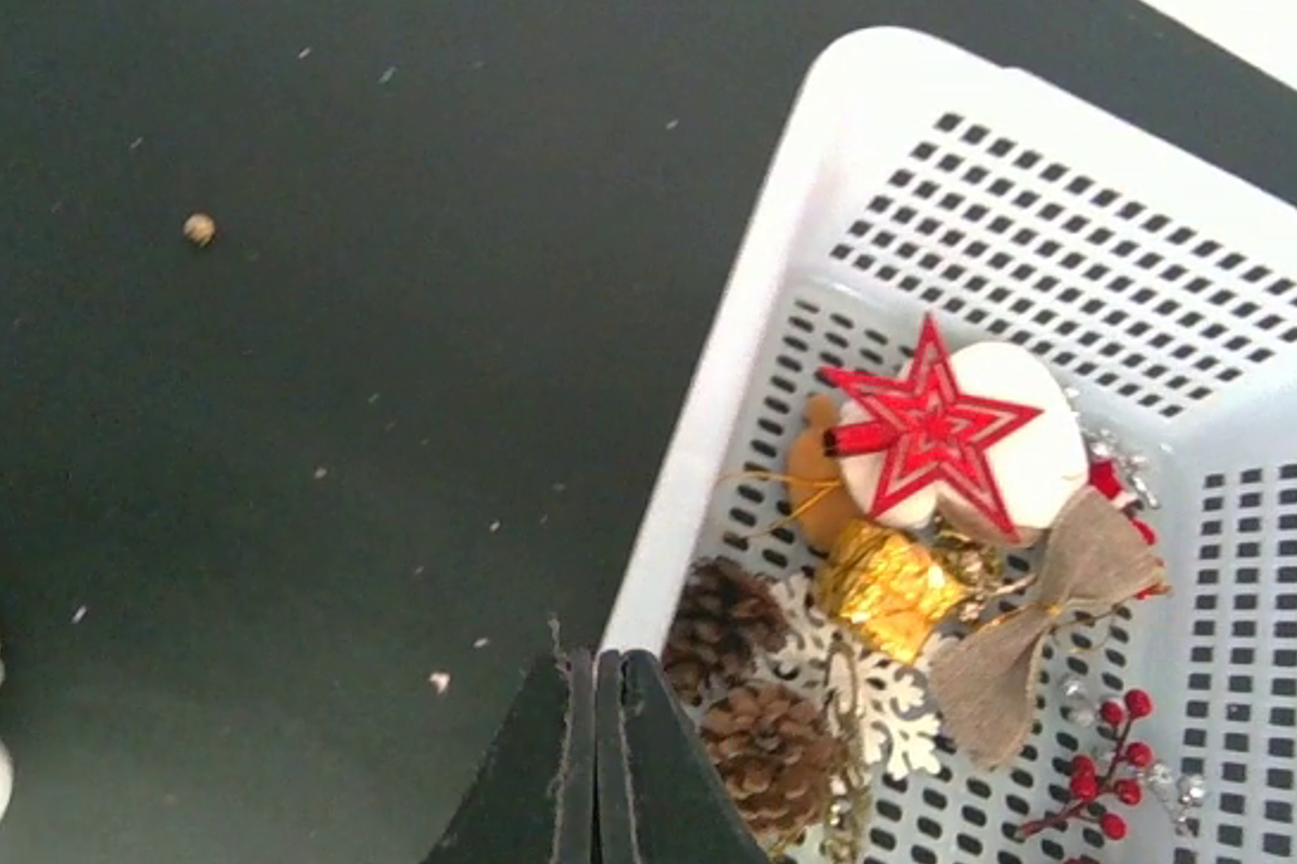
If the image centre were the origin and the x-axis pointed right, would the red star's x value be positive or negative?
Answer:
Positive.
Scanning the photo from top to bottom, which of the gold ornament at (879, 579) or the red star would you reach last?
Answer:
The gold ornament.
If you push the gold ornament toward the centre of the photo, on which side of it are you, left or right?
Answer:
Right.
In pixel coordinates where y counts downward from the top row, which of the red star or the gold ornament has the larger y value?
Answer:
The gold ornament.
